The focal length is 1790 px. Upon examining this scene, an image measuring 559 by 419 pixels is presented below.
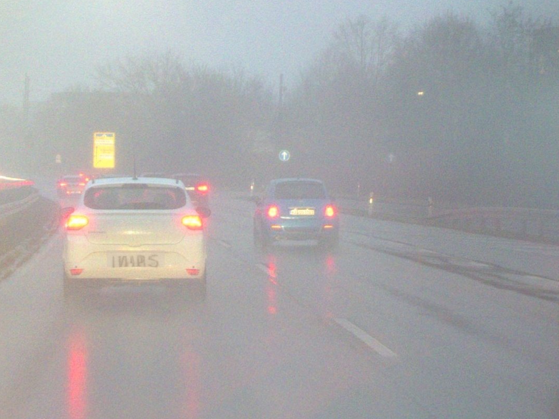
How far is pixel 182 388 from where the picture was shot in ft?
66.4

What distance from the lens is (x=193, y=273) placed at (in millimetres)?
20294

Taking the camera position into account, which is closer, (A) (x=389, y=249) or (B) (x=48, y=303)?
(B) (x=48, y=303)

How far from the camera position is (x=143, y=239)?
20167mm

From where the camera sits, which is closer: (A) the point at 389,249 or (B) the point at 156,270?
(B) the point at 156,270

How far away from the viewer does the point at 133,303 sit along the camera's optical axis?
66.2 ft

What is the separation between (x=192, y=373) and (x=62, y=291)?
1.74 metres

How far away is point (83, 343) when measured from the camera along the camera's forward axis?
65.9 feet

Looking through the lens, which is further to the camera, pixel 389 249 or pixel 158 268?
pixel 389 249

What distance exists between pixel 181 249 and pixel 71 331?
1542 mm

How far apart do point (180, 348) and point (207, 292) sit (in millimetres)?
701

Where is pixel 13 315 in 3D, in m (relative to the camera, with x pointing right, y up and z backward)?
(-2.97, -1.17, -19.94)

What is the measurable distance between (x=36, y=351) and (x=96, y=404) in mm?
901

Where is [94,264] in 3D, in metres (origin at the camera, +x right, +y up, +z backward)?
(-2.08, -0.61, -20.12)

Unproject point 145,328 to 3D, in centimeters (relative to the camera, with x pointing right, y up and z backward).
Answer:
(-151, -133, -2016)

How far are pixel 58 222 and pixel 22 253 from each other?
58cm

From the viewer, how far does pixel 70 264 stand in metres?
20.2

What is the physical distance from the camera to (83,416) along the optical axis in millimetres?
19987

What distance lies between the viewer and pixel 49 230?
66.2 feet

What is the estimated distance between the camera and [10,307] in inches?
784

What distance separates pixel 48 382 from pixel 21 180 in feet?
7.47
